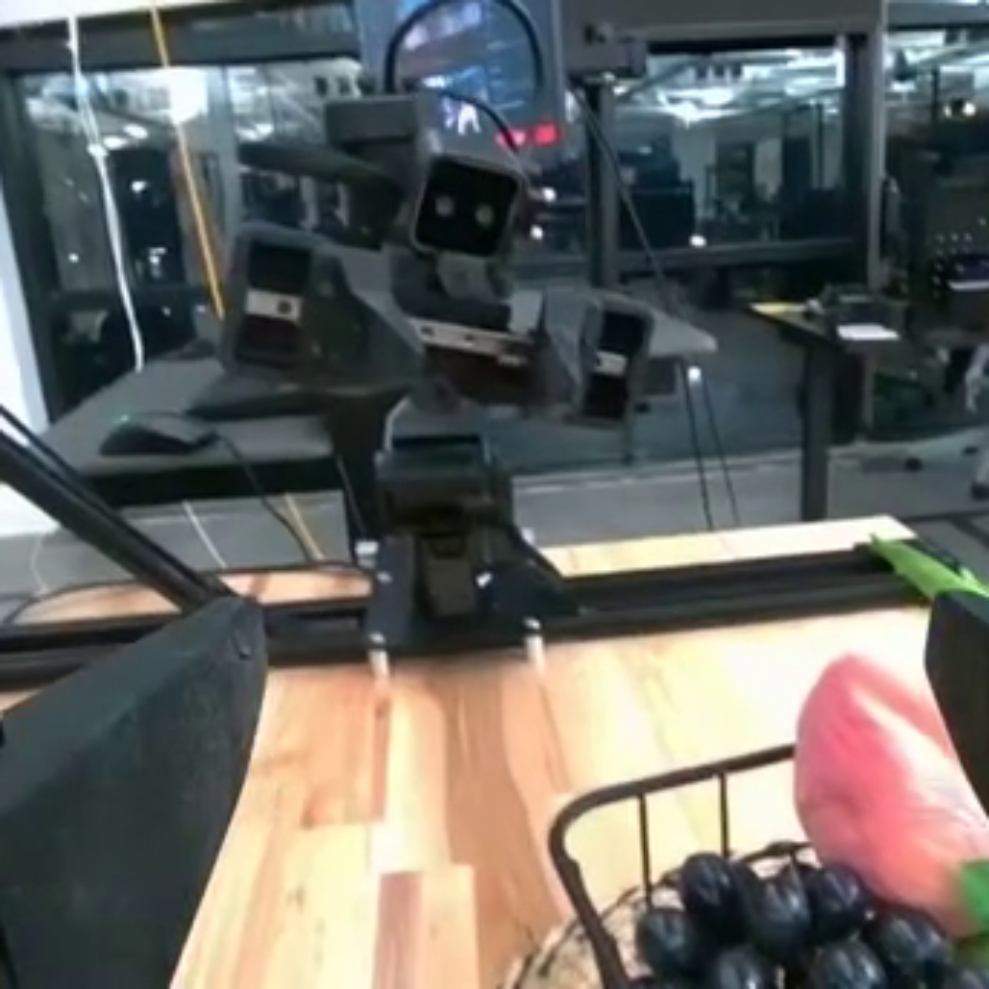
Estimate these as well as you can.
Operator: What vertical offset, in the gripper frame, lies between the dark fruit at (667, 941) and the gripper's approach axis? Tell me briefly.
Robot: Should be 0.142 metres down.
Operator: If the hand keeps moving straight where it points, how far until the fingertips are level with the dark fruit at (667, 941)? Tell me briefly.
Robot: About 0.085 metres.
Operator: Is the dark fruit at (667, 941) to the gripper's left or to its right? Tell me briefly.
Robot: Right, that's it.
